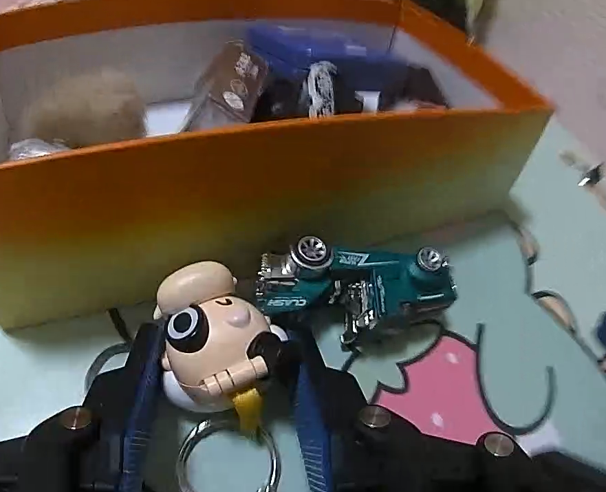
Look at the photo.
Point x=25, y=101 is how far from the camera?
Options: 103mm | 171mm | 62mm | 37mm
171mm
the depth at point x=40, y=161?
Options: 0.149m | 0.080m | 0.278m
0.080m
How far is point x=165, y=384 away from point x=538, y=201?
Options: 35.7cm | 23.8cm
23.8cm
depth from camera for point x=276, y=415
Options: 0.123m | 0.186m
0.123m
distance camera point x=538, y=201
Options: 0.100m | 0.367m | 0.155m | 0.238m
0.238m
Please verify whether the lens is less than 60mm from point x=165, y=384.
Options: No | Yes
No
